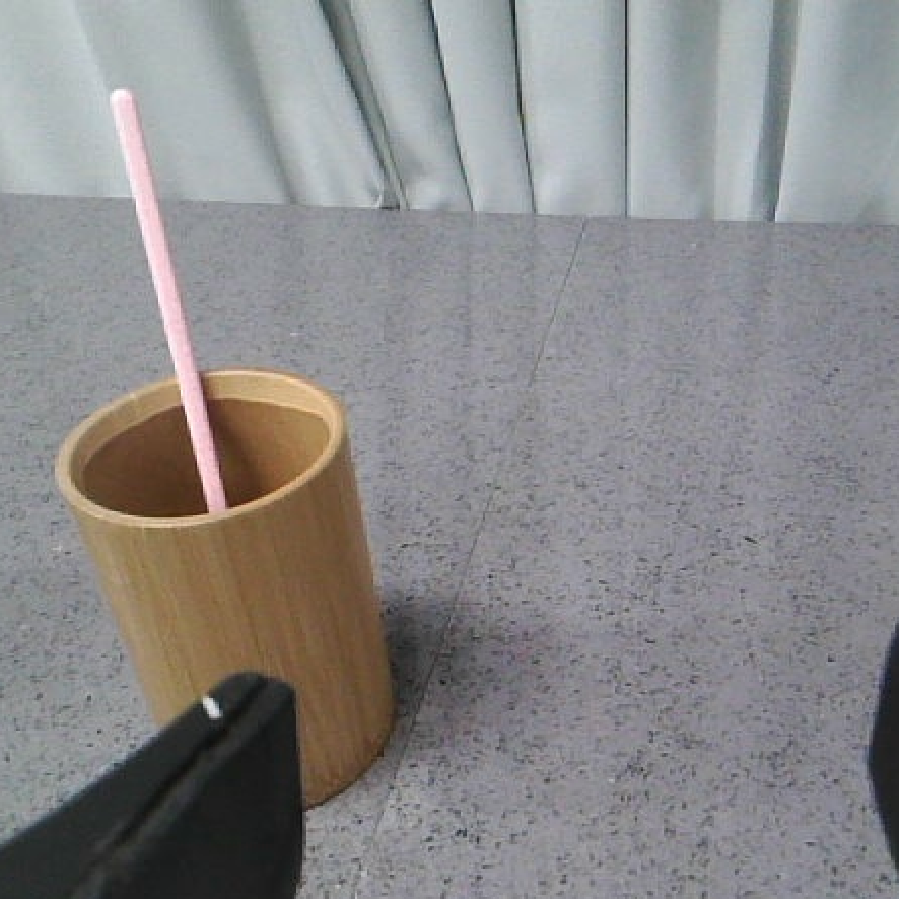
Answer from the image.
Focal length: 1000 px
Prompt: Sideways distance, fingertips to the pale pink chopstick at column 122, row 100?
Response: It's 13.6cm to the left.

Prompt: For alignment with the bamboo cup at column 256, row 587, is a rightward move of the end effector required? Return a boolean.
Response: false

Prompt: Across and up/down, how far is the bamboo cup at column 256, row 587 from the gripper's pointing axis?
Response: Move the gripper 9.0cm to the left and 6.2cm down.

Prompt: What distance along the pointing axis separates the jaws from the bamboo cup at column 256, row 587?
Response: Approx. 15.5cm.

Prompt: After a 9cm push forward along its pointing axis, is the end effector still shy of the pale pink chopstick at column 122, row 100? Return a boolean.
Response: true

